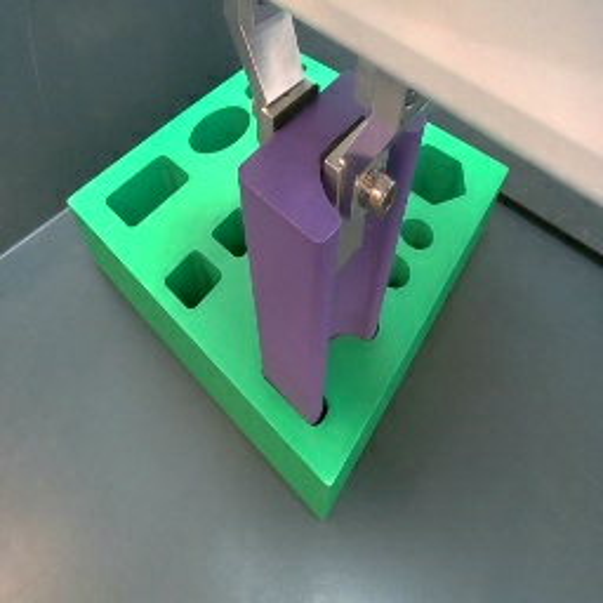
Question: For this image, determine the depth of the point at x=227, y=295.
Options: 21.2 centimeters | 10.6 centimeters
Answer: 21.2 centimeters

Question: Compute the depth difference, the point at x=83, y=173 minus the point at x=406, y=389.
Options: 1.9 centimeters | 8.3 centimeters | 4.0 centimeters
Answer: 8.3 centimeters

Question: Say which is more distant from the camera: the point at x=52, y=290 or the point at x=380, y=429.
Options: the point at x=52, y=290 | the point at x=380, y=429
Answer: the point at x=52, y=290

